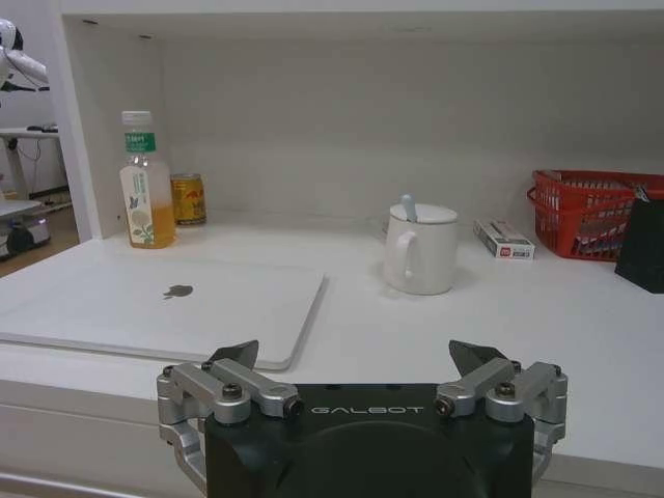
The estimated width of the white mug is 86 mm.
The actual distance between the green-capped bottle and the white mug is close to 402 mm.
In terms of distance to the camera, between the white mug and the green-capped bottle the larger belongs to the green-capped bottle.
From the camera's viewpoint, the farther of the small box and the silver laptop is the small box.
